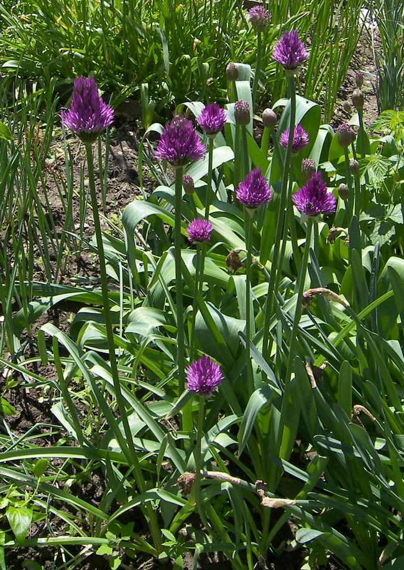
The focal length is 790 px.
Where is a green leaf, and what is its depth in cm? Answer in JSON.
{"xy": [19, 521], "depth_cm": 91.2}
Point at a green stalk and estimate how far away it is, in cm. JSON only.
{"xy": [113, 362], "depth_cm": 83.3}
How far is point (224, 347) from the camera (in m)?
1.08
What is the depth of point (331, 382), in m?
1.06
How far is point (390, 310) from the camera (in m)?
1.11
